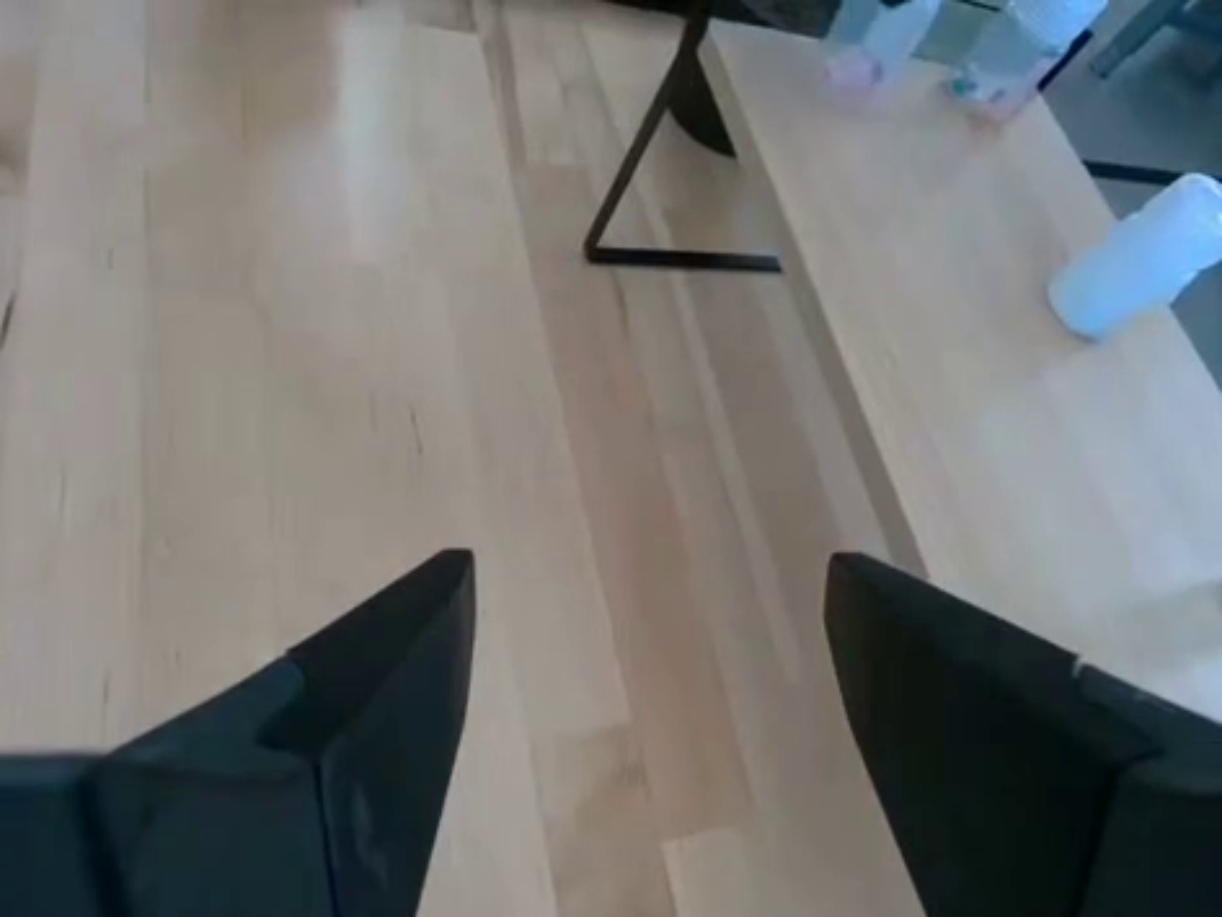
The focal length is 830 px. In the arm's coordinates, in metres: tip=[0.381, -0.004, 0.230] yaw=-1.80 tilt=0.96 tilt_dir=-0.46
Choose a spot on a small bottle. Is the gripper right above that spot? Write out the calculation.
Small bottle: at (1187, 228)
Spot straight below the gripper: (403, 839)
Gap right in the image ~ 0.230 m
Gap up in the image ~ 0.184 m
Image right, in the arm's axes = (cos(yaw), sin(yaw)) = (cos(-1.80), sin(-1.80)) = (-0.227, -0.974)
Image up, in the arm's axes = (-sin(yaw), cos(yaw)) = (0.974, -0.227)
Move = gap right * image right + gap up * image up = 0.230 * (-0.227, -0.974) + 0.184 * (0.974, -0.227) = (0.127, -0.266) m
New position = tip + move = (0.381, -0.004) + (0.127, -0.266) = (0.508, -0.270) m
Length of the move = sqrt(0.127**2 + (-0.266)**2) = 0.295 m
Lined up (within 0.02 m)? 0.295 >= 0.02, so no
